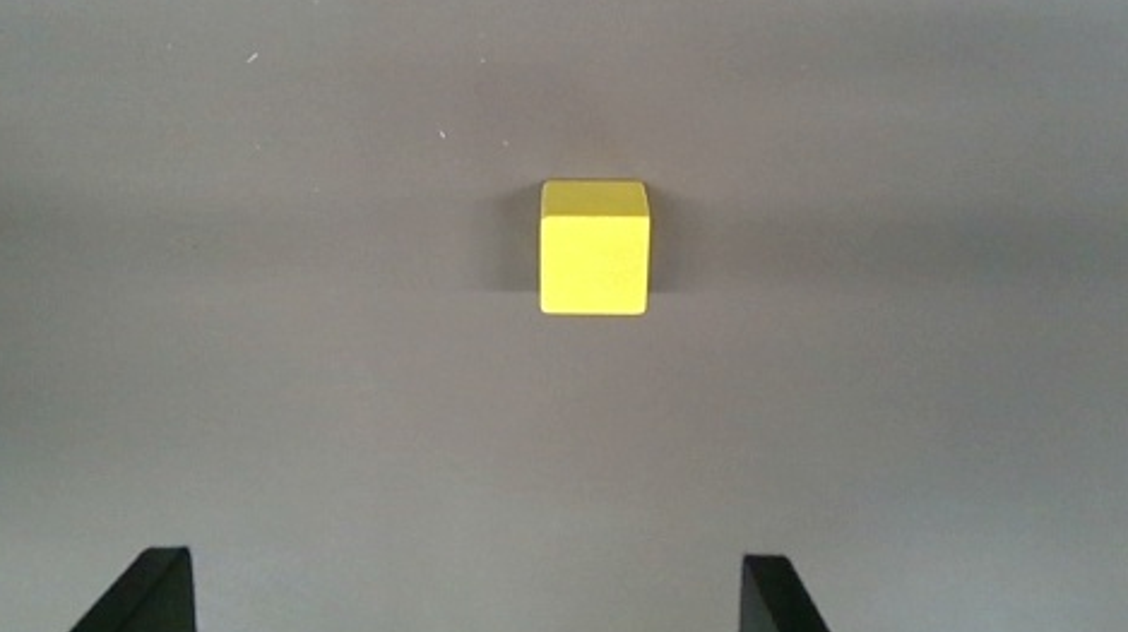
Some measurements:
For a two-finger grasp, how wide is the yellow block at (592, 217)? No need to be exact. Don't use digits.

Five centimetres

